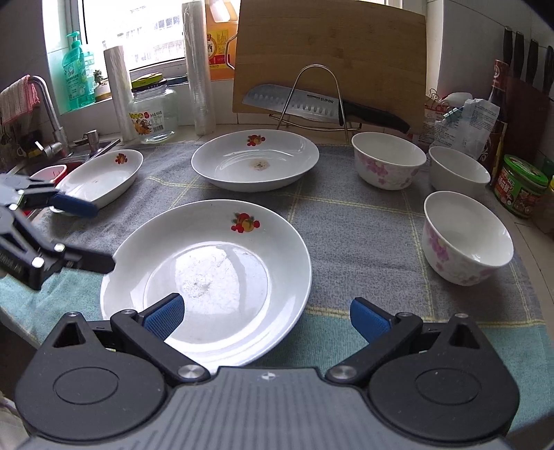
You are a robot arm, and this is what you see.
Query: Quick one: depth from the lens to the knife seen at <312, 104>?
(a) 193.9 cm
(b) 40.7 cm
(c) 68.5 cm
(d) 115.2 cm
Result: (b) 40.7 cm
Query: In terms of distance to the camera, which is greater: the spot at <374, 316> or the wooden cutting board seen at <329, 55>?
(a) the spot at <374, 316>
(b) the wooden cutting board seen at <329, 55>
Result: (b) the wooden cutting board seen at <329, 55>
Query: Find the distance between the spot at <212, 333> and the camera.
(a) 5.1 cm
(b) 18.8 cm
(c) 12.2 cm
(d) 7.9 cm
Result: (b) 18.8 cm
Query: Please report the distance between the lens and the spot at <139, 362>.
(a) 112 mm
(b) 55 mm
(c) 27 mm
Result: (b) 55 mm
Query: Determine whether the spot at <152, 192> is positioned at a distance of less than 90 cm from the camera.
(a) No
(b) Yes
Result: (b) Yes
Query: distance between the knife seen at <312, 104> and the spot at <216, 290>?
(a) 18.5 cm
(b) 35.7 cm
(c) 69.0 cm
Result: (b) 35.7 cm
